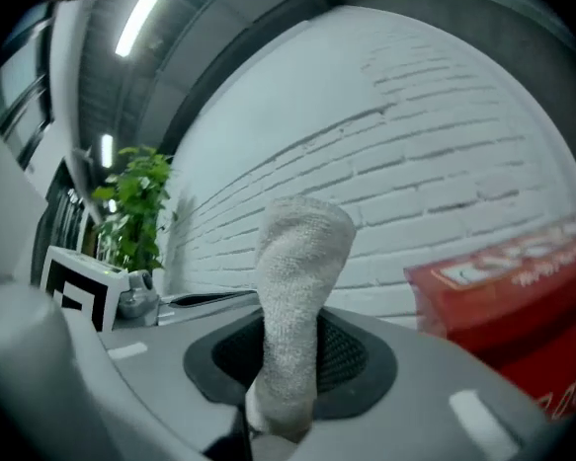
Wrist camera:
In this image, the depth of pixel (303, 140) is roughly 441 millimeters.
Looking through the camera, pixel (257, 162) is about 560 millimeters away.
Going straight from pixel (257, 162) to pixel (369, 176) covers 425 millimeters.
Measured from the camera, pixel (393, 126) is 278 millimeters away.
